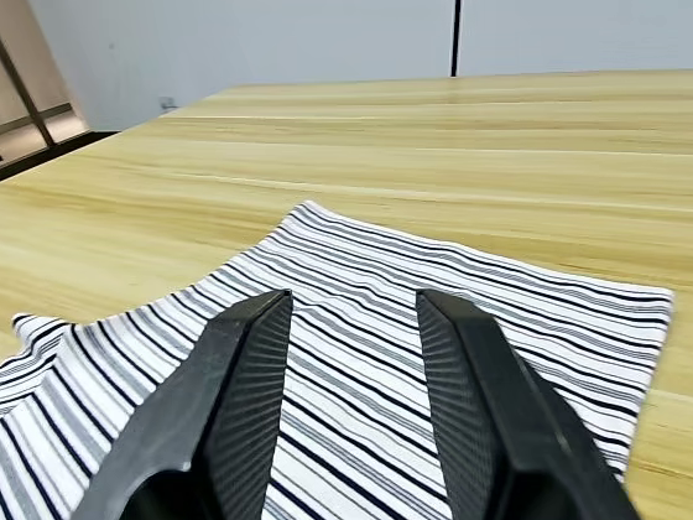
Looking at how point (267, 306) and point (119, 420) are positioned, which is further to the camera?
point (119, 420)

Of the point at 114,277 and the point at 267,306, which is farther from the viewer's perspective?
the point at 114,277

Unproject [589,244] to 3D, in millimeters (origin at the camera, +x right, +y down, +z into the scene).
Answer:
(192, -12, 290)

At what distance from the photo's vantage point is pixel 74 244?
413 millimetres

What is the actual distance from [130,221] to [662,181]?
1.831ft

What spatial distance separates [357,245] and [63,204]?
0.42 m

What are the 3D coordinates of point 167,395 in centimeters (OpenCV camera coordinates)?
(-2.9, 2.2, 6.1)

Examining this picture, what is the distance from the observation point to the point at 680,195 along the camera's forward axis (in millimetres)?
332

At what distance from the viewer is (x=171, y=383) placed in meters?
0.06

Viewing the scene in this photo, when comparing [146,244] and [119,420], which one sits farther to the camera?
[146,244]

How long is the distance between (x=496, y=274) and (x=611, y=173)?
21.6 cm

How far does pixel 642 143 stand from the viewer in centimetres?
42.7

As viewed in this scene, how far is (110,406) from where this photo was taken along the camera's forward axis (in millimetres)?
227

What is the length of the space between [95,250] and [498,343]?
0.44 metres

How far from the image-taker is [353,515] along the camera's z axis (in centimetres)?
15.9

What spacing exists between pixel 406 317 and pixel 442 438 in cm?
17.8

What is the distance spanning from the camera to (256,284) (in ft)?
1.01

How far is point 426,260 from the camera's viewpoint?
30.0 cm

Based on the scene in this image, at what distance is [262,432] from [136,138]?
79.1 centimetres

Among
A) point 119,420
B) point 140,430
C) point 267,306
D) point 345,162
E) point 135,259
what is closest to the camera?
point 140,430

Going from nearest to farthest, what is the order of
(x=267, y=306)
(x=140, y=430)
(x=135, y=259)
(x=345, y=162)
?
(x=140, y=430) < (x=267, y=306) < (x=135, y=259) < (x=345, y=162)

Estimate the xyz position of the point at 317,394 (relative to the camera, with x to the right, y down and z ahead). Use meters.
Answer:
(-0.016, 0.077, 0.212)

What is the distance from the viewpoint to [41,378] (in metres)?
0.25
